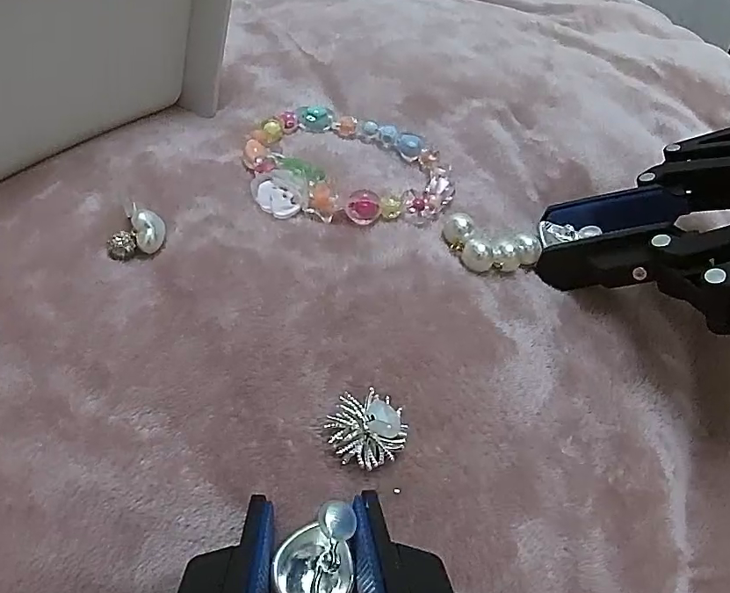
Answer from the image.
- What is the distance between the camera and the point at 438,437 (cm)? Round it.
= 13
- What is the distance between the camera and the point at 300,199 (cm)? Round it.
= 18
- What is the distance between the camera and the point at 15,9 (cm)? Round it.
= 12
